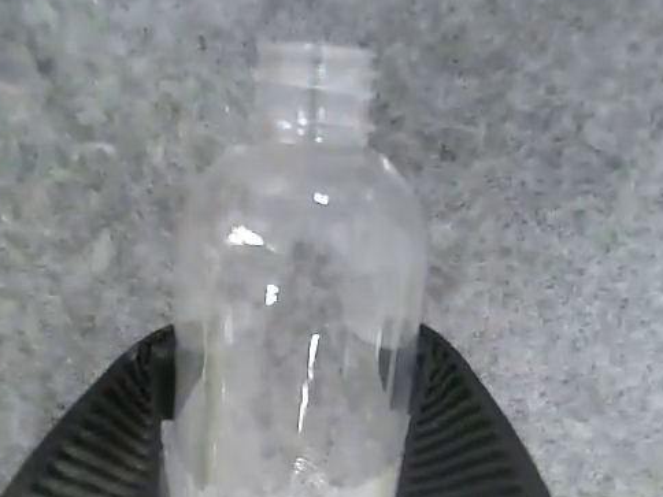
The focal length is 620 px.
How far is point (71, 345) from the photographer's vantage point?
0.529 ft

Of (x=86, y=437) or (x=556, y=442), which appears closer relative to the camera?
(x=86, y=437)

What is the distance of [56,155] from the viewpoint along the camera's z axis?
146 millimetres

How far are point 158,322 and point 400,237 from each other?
6.8 cm

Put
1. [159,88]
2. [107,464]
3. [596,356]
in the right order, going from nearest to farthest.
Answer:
[107,464] → [159,88] → [596,356]

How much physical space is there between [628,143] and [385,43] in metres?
0.073

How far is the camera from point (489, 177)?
165 millimetres

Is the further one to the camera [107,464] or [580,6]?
[580,6]

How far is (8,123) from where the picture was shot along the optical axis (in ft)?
0.467

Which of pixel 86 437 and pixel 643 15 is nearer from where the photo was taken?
pixel 86 437

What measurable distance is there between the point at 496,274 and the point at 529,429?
0.169 ft

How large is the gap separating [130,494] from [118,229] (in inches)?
3.19

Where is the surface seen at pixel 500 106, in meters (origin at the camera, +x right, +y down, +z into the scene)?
(0.044, -0.037, 0.160)

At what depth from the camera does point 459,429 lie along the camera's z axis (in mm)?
102

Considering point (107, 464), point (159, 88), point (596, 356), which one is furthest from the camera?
point (596, 356)

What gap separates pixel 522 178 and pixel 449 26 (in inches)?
1.75

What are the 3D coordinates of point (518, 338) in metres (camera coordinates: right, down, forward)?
(0.054, 0.026, 0.180)

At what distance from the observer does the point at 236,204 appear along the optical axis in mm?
143

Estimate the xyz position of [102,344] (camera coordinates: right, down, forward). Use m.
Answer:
(-0.061, 0.025, 0.163)

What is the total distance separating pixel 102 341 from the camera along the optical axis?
0.533 feet

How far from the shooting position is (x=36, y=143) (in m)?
0.145

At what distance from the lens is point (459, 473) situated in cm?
9.3

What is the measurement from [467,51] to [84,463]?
0.409ft
